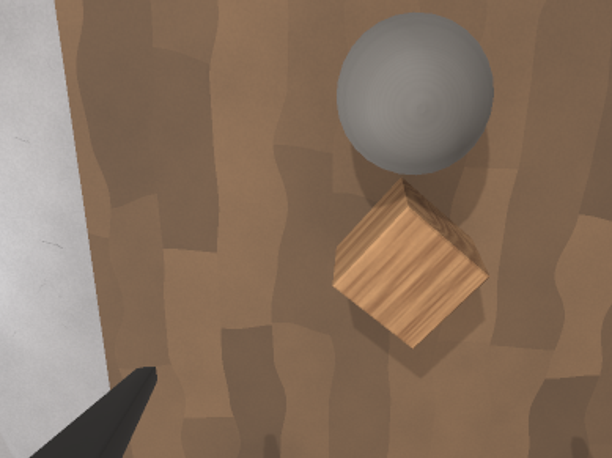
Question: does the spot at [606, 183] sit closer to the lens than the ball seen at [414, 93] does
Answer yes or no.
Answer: No

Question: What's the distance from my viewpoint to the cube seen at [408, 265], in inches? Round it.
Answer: Roughly 6 in

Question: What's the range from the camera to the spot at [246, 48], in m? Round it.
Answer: Roughly 0.18 m

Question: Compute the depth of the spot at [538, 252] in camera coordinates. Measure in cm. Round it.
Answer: Roughly 19 cm

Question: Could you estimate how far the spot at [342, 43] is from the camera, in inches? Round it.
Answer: Roughly 7 in

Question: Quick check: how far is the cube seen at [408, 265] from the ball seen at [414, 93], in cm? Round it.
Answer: Roughly 5 cm

